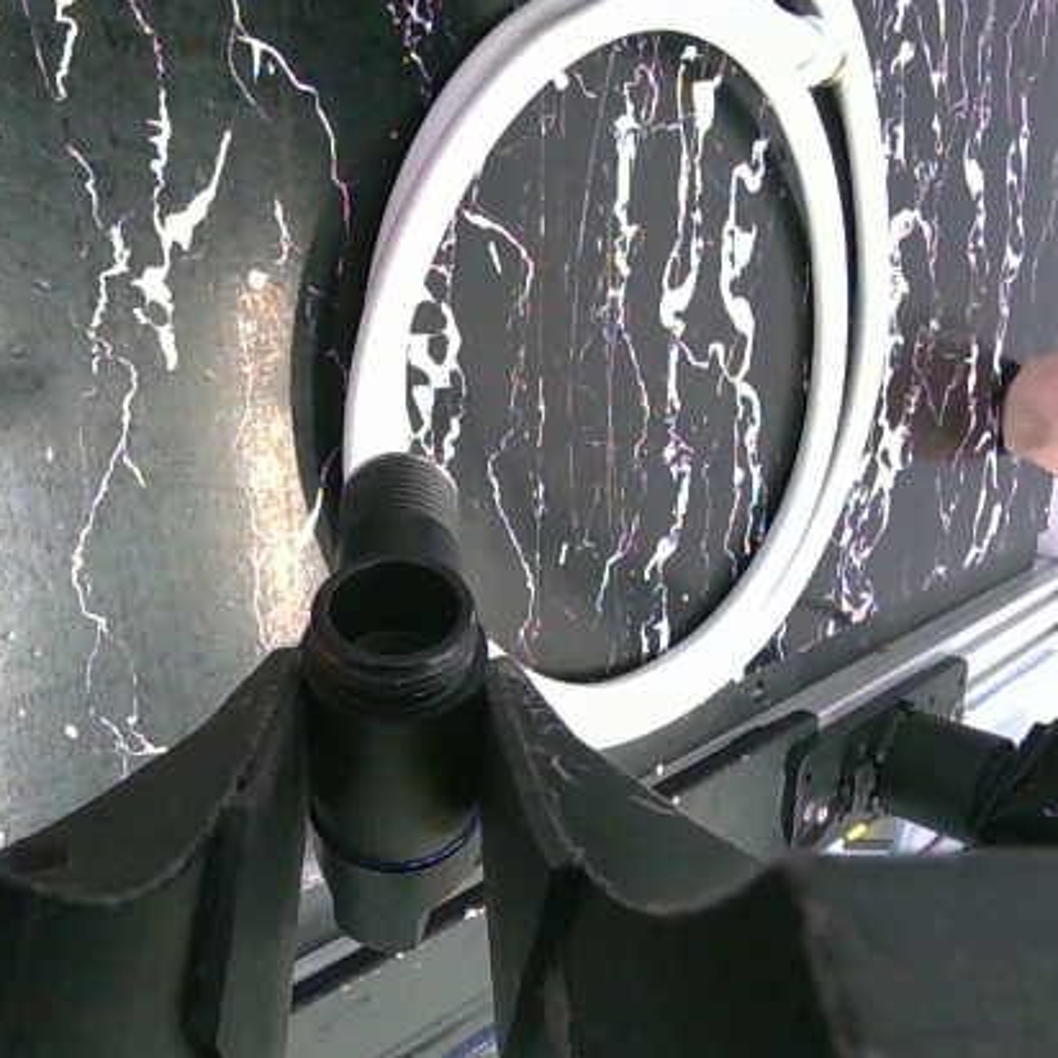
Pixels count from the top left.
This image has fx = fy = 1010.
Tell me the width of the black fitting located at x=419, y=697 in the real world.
~2.2 centimeters
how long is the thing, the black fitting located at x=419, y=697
~7.7 centimeters
